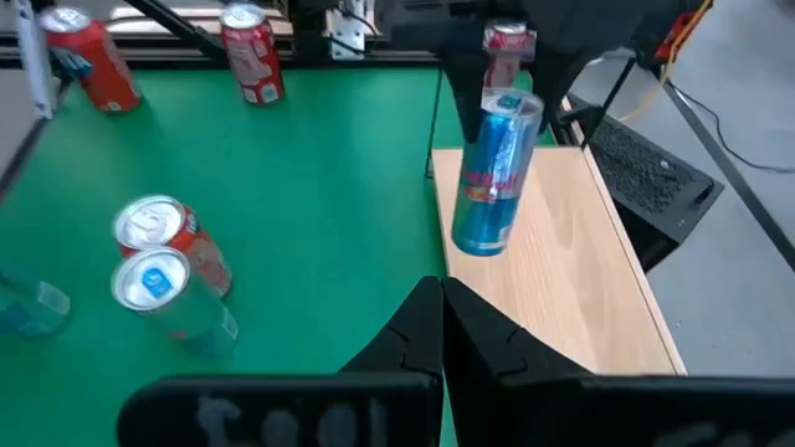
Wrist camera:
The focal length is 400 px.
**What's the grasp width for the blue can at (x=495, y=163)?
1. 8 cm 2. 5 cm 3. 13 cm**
2

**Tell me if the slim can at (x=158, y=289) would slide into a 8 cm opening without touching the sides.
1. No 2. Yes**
2

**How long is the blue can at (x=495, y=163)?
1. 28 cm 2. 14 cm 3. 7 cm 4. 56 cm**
2

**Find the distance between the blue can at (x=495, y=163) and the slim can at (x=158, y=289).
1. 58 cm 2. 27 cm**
2

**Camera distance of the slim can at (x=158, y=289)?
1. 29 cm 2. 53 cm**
1

